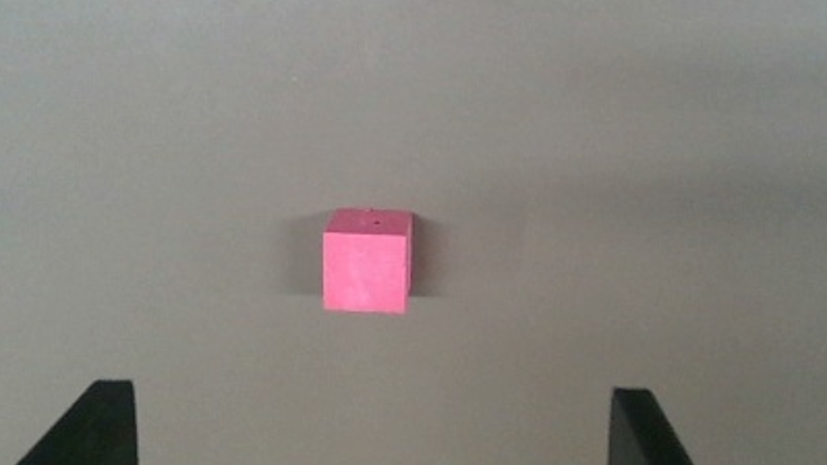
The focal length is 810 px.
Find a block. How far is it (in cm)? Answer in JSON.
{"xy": [365, 243], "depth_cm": 57.7}
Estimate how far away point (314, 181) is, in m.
0.630
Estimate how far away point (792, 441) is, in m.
0.649
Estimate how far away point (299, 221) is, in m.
0.636
